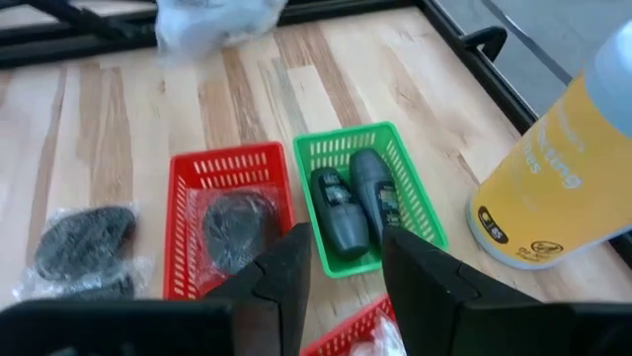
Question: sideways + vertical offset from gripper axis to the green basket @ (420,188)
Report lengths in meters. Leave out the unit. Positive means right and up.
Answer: [0.090, -0.062]

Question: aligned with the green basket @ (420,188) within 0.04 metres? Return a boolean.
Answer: false

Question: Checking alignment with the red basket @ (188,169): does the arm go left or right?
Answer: left

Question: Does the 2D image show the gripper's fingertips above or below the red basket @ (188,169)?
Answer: below

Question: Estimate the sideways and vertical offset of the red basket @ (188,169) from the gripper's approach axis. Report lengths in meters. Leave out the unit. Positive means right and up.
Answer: [-0.144, -0.051]

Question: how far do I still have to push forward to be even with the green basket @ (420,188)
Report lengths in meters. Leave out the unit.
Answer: 0.193

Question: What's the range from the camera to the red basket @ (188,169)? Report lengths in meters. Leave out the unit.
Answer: 0.332

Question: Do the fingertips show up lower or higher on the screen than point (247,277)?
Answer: higher

